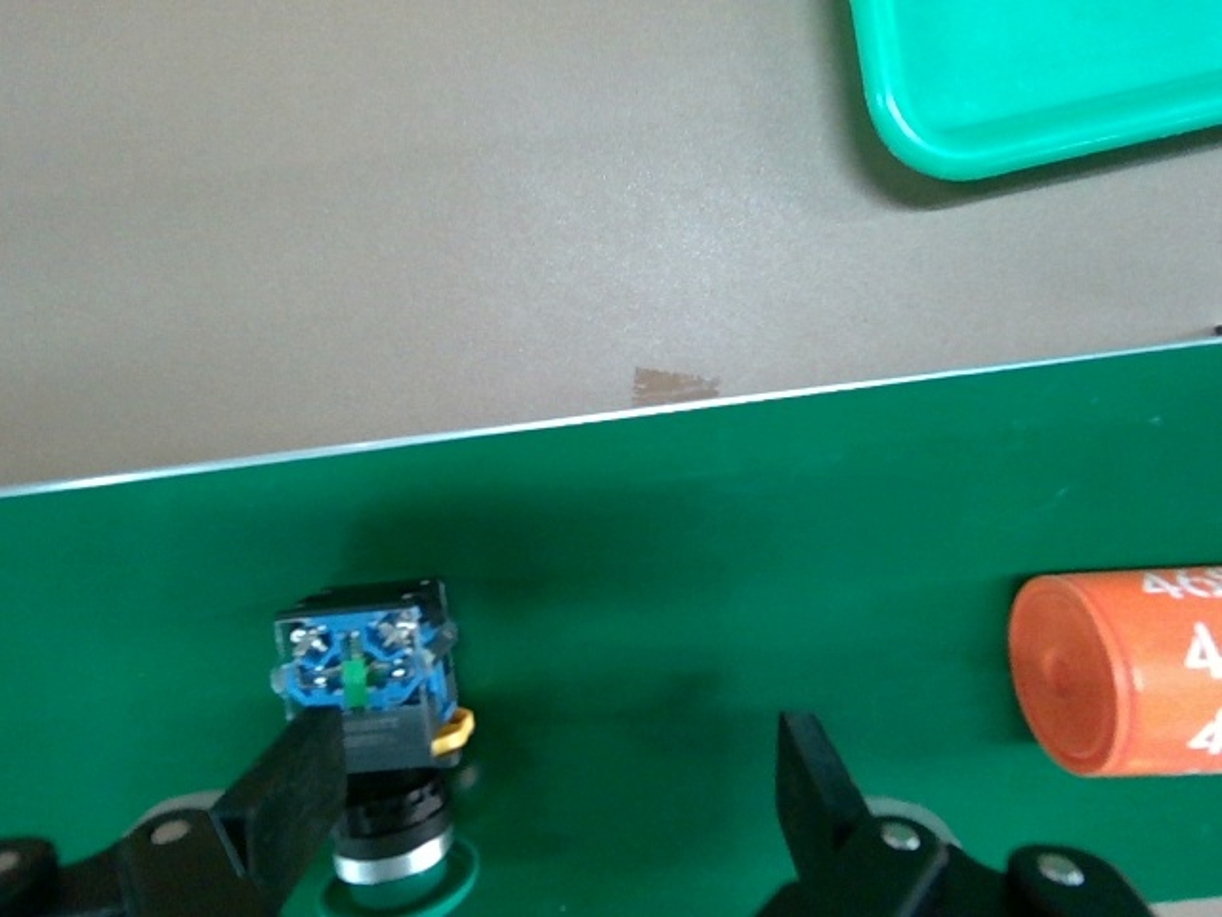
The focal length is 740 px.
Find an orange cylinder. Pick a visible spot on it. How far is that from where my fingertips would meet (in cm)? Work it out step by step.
Where the fingertips would meet: pixel (567, 730), depth ≈ 16.4 cm
Orange cylinder: pixel (1114, 650), depth ≈ 16.3 cm
Ahead = object depth - fingertip depth = 16.3 - 16.4 = -0.1 cm
Right of the fingertips ≈ 12.2 cm
Down from the fingertips ≈ -1.8 cm
Distance = sqrt(ahead^2 + right^2 + down^2) = sqrt((-0.1)^2 + 12.2^2 + (-1.8)^2) = 12.3 cm
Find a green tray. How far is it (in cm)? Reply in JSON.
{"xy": [995, 86], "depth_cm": 24.3}
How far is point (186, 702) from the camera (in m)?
0.19
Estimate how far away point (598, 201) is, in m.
0.25
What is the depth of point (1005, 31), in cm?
24.1
